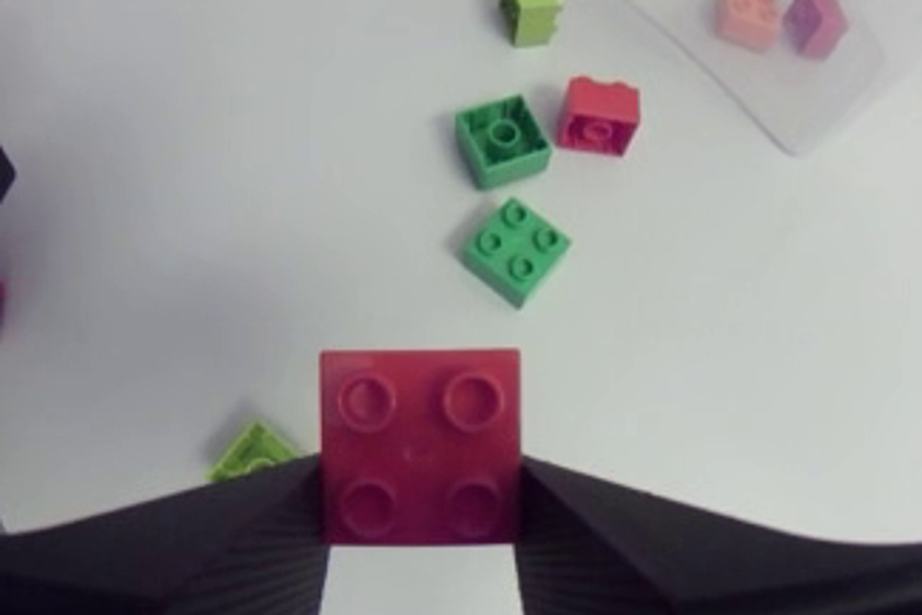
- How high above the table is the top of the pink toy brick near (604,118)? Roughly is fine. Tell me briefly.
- It reaches 3 centimetres.
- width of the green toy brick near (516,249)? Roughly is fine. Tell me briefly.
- Something like 3 centimetres.
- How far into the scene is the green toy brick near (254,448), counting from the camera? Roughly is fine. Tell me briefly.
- I'd estimate 24 centimetres.
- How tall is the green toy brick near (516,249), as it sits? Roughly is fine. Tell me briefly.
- It's 2 centimetres tall.
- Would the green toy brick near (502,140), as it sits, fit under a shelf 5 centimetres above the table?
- yes
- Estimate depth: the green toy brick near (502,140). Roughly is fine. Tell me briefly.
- The green toy brick near (502,140) sits about 28 centimetres away.
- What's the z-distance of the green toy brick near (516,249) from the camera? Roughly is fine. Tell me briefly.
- Close to 26 centimetres.
